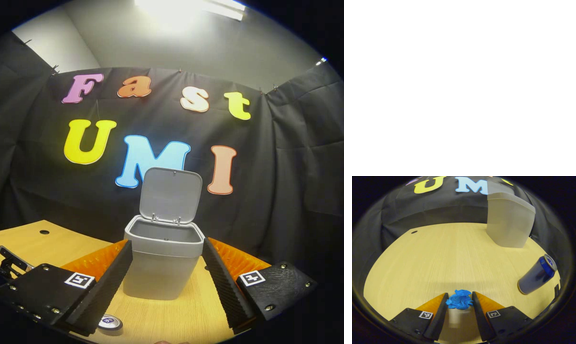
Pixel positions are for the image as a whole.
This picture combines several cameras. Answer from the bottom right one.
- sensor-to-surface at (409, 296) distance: 12.3cm
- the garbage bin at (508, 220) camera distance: 21.0cm
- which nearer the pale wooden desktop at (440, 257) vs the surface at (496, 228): The pale wooden desktop at (440, 257)
